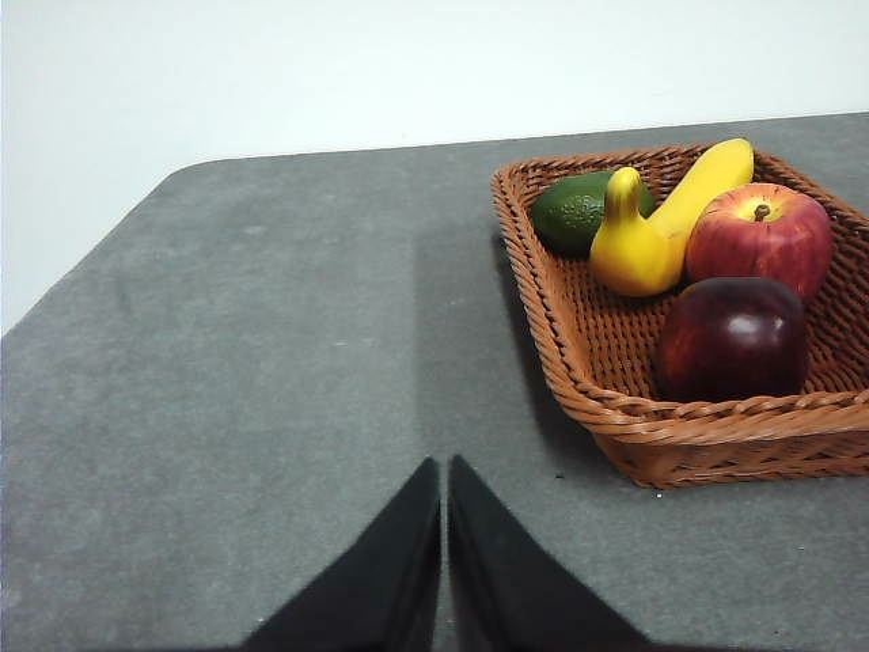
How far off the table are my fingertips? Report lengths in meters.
About 0.117 meters
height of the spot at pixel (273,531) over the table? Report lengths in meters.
About 0.000 meters
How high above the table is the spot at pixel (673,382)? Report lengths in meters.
About 0.028 meters
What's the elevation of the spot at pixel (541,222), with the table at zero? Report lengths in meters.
About 0.037 meters
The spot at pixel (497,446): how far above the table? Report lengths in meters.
About 0.000 meters
